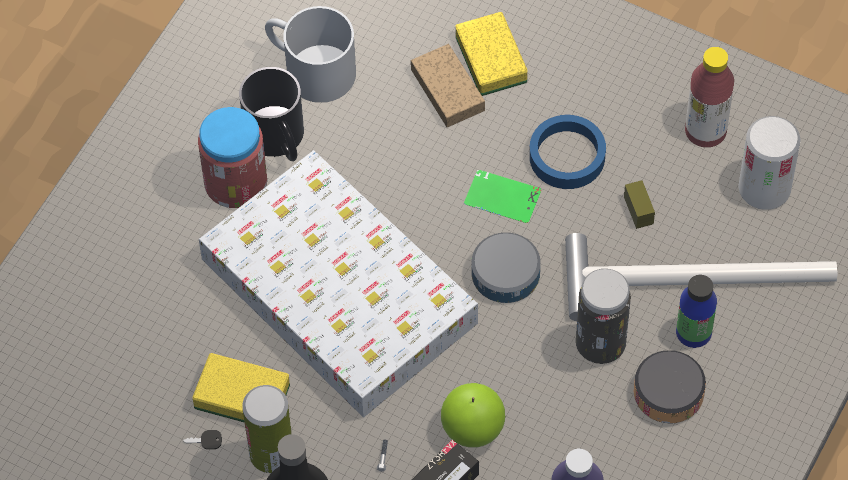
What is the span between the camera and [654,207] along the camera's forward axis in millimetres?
3601

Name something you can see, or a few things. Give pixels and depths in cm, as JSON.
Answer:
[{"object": "box", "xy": [447, 85], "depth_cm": 366.8}, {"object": "card", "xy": [502, 196], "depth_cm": 361.1}]

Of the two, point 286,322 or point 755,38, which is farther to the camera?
point 755,38

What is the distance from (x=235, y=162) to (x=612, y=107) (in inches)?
19.84

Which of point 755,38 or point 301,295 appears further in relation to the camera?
point 755,38

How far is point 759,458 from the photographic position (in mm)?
3424

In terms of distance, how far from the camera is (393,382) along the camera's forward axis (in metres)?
3.450

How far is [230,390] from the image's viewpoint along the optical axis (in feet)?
11.308

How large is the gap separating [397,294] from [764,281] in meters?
0.453

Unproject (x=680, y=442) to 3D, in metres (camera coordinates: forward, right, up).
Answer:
(3.436, 0.307, -0.242)

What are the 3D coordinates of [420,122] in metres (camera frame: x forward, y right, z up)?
(3.669, -0.004, 0.150)

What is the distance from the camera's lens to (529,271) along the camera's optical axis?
3517mm

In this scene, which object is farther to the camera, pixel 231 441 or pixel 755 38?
pixel 755 38

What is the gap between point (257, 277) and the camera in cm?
349.7

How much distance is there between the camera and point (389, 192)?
3617 mm

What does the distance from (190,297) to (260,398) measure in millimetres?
268

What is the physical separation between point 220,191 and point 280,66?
228mm

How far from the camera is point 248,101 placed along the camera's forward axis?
363.8cm
